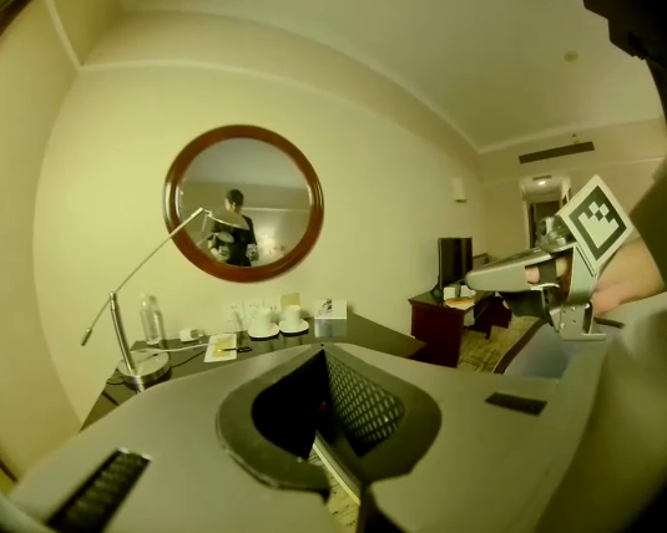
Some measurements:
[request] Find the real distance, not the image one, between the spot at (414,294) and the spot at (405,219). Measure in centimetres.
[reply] Approximately 63.3 cm
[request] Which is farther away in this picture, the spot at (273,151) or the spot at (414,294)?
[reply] The spot at (414,294)
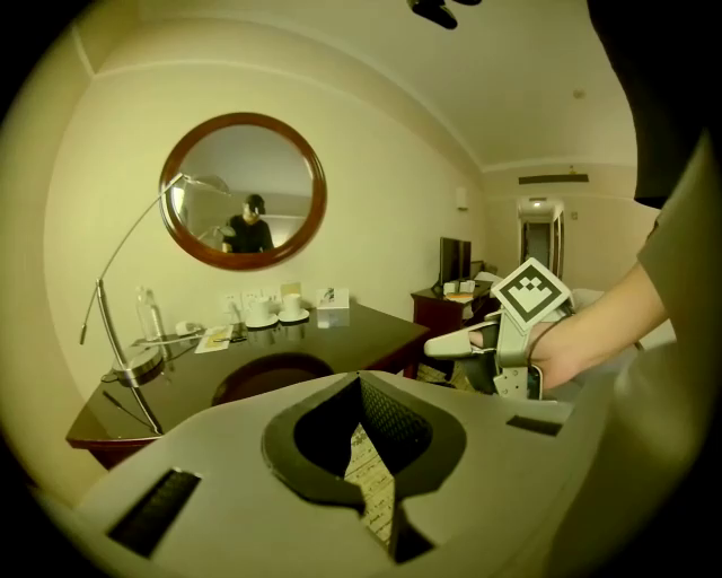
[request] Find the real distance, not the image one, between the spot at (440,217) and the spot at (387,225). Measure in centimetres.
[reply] Approximately 85.5 cm
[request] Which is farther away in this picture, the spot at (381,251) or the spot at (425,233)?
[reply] The spot at (425,233)
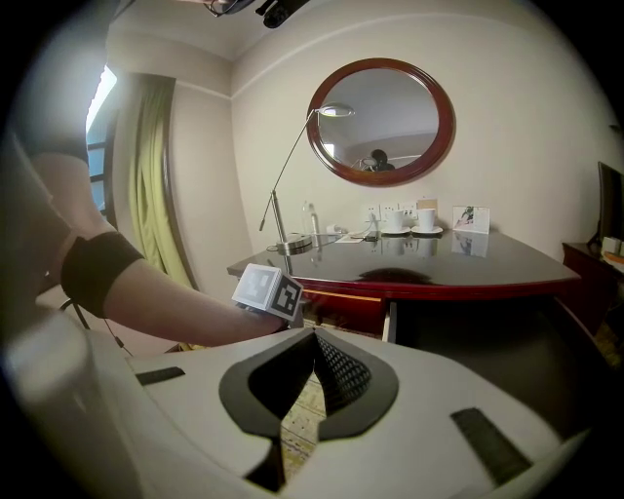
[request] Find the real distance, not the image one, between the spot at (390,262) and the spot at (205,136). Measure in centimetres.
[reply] Approximately 152.7 cm
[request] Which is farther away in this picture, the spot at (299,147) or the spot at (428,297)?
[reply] The spot at (299,147)
